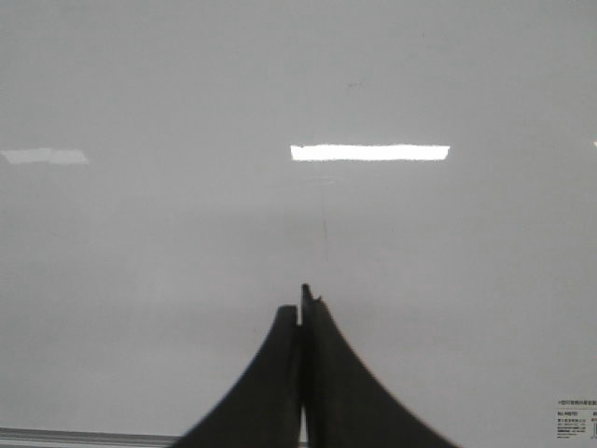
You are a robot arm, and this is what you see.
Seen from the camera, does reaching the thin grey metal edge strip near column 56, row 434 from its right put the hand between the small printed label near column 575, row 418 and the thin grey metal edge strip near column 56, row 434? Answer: Yes.
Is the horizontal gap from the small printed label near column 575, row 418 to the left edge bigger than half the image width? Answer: Yes.
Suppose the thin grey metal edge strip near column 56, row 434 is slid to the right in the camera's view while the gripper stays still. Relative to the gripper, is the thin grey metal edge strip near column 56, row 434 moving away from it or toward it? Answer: Toward it.
